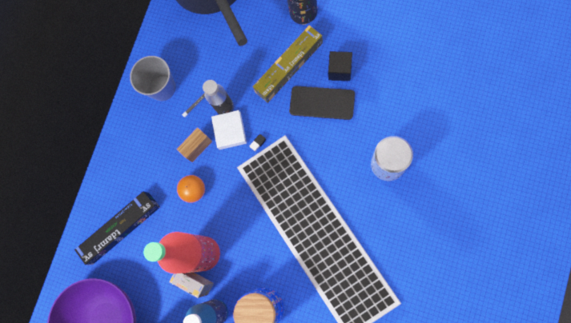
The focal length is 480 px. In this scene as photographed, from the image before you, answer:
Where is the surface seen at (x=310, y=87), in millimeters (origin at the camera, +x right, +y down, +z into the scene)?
(56, -168, 1101)

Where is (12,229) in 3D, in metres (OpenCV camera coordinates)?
(-0.748, 0.187, 1.305)

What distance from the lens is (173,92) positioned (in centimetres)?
113.1

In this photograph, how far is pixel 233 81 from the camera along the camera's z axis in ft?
3.71

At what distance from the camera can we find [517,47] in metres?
1.08

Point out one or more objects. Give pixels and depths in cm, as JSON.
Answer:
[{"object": "block", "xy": [194, 145], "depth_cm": 106.0}, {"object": "keyboard", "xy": [319, 237], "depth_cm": 102.7}, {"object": "can", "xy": [301, 1], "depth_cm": 103.5}]

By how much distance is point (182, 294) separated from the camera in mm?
1047

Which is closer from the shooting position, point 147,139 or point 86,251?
point 86,251

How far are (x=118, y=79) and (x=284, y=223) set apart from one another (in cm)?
90.4

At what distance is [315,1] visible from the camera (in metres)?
1.07

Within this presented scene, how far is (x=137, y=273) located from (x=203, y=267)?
0.640 ft

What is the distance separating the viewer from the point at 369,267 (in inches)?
39.44

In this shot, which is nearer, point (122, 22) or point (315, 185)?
point (315, 185)

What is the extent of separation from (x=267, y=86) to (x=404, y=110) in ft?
1.02

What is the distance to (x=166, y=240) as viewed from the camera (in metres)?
0.85

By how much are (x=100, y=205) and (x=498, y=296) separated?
0.89m

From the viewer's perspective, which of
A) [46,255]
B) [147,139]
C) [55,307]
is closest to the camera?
[55,307]

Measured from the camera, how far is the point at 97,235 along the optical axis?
1054mm
